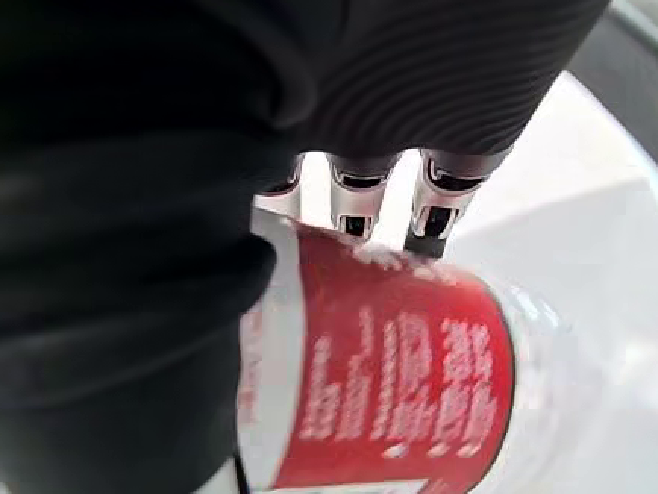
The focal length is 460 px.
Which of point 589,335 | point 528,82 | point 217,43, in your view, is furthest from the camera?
point 589,335

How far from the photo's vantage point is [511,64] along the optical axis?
0.219 feet

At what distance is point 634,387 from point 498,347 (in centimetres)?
6.1

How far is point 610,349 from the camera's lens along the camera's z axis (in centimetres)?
15.0

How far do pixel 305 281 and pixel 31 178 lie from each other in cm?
5.3

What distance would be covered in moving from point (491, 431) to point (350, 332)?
0.052 meters

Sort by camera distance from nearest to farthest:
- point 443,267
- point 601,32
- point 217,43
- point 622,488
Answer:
point 217,43 < point 622,488 < point 443,267 < point 601,32

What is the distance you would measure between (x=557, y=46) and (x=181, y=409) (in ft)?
0.230

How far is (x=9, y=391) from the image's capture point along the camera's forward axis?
0.153 feet

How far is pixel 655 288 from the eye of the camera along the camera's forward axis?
14.6 centimetres

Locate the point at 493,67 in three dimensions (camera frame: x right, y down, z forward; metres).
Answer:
(0.022, -0.024, 0.066)

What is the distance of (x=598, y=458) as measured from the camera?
0.100 meters

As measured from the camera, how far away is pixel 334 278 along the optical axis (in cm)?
9.3

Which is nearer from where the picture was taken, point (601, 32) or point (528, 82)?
point (528, 82)

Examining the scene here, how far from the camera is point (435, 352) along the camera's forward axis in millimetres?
102

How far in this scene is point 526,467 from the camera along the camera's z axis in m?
0.106

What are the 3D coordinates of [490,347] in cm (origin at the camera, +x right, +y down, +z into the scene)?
(4.0, 2.5, 11.3)

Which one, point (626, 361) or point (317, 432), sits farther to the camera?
point (626, 361)

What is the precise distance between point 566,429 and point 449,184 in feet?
0.208

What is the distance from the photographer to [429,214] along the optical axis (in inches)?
4.91

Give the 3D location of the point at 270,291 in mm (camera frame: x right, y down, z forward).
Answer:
(-11, 8, 83)

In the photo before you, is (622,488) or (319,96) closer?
(319,96)

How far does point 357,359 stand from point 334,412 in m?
0.011
